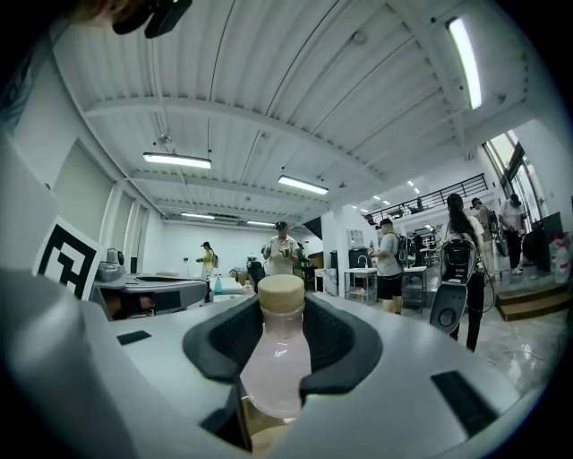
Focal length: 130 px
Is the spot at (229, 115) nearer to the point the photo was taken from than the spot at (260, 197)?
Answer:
Yes.
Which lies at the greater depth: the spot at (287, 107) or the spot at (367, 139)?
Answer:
The spot at (367, 139).
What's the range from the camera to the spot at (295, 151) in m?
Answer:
2.13 metres.
